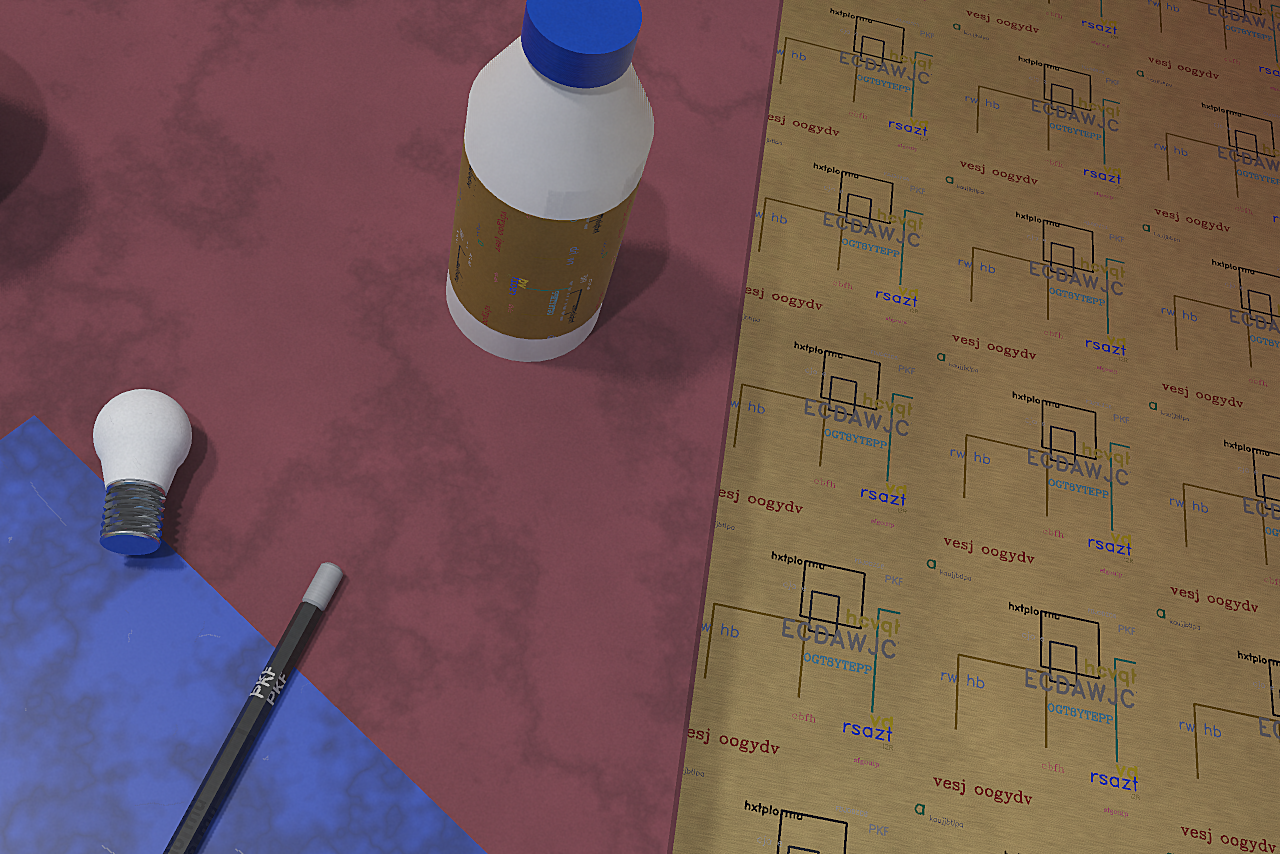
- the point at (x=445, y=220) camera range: 484 mm
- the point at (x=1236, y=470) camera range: 1429 mm
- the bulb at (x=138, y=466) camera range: 398 mm
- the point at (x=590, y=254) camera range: 415 mm
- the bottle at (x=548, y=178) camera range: 378 mm
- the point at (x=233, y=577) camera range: 412 mm
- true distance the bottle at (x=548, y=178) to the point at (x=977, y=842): 977 mm
